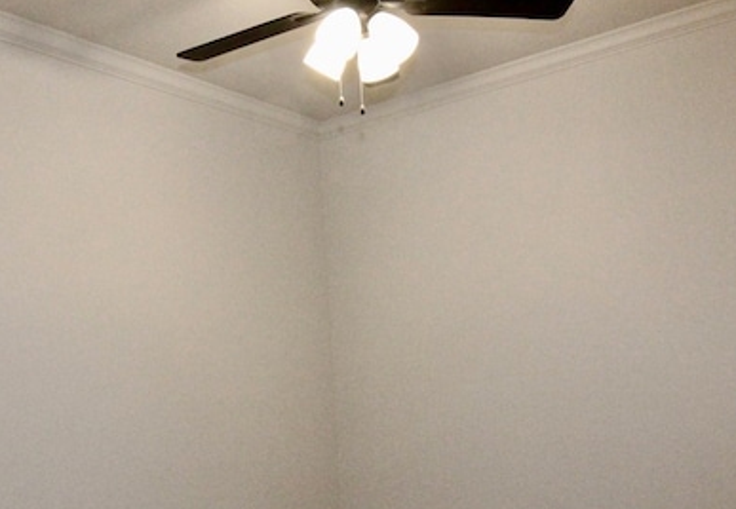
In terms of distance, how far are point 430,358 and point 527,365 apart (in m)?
0.50

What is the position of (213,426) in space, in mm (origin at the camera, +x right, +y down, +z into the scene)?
(-709, 792, 2909)

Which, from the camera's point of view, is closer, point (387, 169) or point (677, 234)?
point (677, 234)

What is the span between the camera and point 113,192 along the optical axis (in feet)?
8.70

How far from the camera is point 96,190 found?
258cm

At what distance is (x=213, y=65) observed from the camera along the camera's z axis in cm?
297

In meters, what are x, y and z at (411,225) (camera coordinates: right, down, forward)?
(0.22, -0.15, 3.46)

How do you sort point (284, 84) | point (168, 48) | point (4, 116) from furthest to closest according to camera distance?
point (284, 84), point (168, 48), point (4, 116)

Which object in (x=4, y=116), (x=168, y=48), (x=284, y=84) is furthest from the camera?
(x=284, y=84)

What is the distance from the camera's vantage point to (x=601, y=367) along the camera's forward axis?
2902mm

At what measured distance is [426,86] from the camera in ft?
11.2

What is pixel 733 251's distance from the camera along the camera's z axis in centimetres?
268

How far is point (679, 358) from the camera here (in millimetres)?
2743

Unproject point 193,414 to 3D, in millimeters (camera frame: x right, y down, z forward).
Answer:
(-781, 717, 2817)

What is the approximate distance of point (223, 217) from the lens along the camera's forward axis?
3.15m

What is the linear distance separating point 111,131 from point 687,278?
7.90 ft

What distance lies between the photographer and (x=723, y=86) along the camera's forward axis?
276cm

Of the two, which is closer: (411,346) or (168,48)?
(168,48)

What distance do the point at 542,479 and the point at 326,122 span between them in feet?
7.22

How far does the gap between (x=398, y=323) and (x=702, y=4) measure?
187 centimetres

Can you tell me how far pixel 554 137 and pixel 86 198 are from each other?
2.04 m

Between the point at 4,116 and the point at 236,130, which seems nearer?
the point at 4,116

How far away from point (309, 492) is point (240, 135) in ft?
6.21
